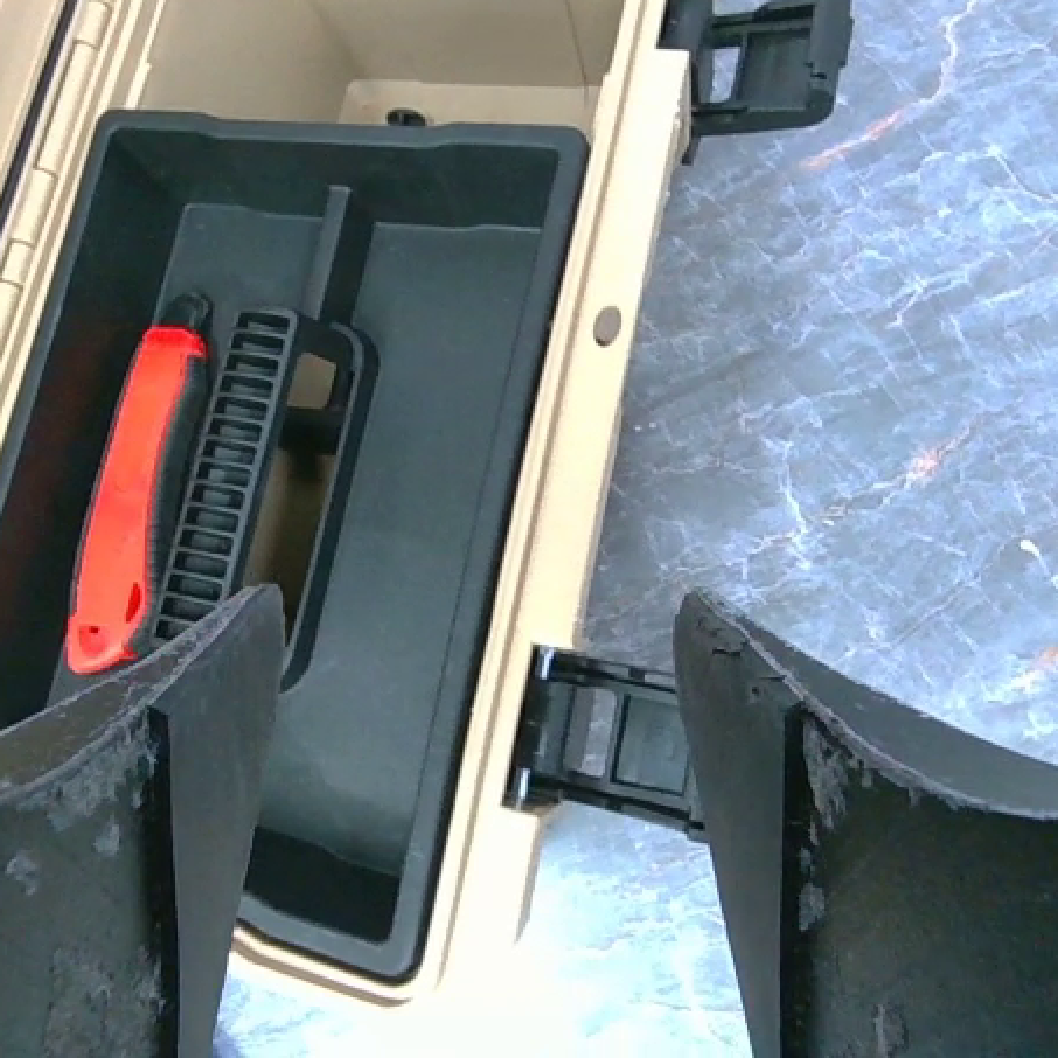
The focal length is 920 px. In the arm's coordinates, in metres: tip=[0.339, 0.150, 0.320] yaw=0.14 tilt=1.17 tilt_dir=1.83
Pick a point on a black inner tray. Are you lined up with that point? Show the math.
Black inner tray: at (423, 239)
Going straight down, the gripper lands at: (616, 679)
Offset right in the picture: about -0.069 m
Offset up in the picture: about 0.177 m
Picture right, in the arm's axes = (cos(yaw), sin(yaw)) = (cos(0.14), sin(0.14)) = (0.990, 0.140)
Picture up, in the arm's axes = (-sin(yaw), cos(yaw)) = (-0.140, 0.990)
Move = offset right * picture right + offset up * picture up = -0.069 * (0.990, 0.140) + 0.177 * (-0.140, 0.990) = (-0.093, 0.166) m
Goal = tip + move = (0.339, 0.150) + (-0.093, 0.166) = (0.246, 0.316) m
Length of the move = sqrt((-0.093)^2 + 0.166^2) = 0.190 m
Lined up (within 0.02 m)? 0.190 >= 0.02, so no
